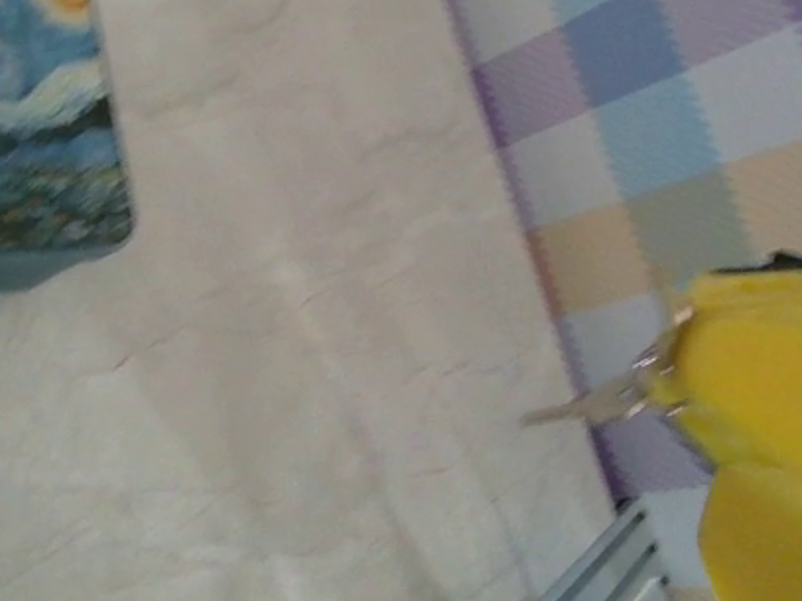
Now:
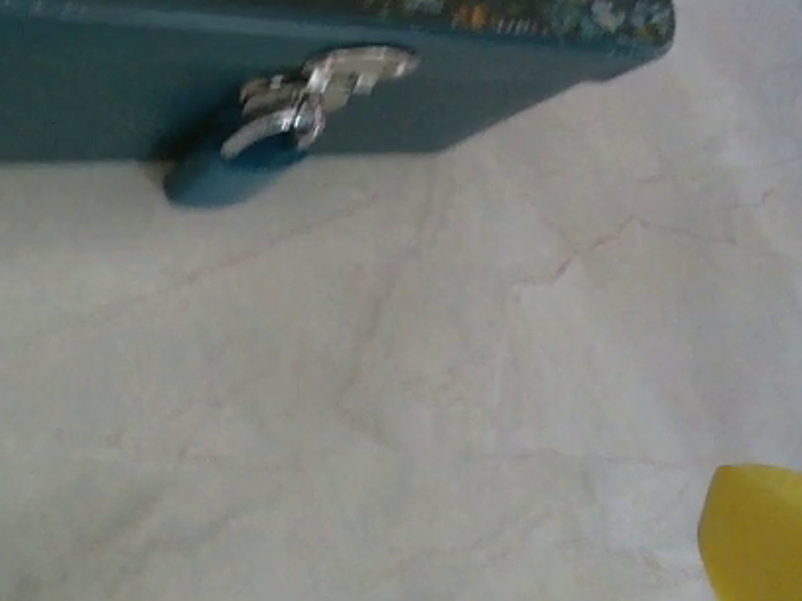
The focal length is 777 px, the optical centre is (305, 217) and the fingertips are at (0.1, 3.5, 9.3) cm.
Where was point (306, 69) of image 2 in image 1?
out of view
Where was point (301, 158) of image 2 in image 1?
out of view
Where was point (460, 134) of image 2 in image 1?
[37, 279]
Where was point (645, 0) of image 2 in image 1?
[110, 216]
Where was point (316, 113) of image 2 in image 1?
out of view
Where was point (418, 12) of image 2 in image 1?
out of view
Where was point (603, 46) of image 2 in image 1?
[70, 249]
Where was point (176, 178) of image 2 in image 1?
out of view
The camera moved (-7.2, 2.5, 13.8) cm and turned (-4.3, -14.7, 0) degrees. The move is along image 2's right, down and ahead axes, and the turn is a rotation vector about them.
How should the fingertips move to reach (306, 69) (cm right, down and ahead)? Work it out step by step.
Match in image 1: out of view, so can't triangulate
Depth ≈ 13.1 cm
Right of the camera = (x - centre x) * depth / focal length = (306 - 305) * 13.1 / 777 = 0.0 cm
Down from the camera = (y - centre y) * depth / focal length = (69 - 217) * 13.1 / 777 = -2.5 cm
From the fingertips = (right, down, depth) - fingertips = (0.0, -2.5, 13.1) - (0.1, 3.5, 9.3) = (-0.1, -6.0, 3.8) cm
If I closed now, would that point be between the fingertips? no
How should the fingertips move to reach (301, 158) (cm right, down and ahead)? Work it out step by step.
Match in image 1: out of view, so can't triangulate
Depth ≈ 17.0 cm
Right of the camera = (x - centre x) * depth / focal length = (301 - 305) * 17.0 / 777 = -0.1 cm
Down from the camera = (y - centre y) * depth / focal length = (158 - 217) * 17.0 / 777 = -1.3 cm
From the fingertips = (right, down, depth) - fingertips = (-0.1, -1.3, 17.0) - (0.1, 3.5, 9.3) = (-0.2, -4.8, 7.7) cm
If I closed now, would that point be between the fingertips? no
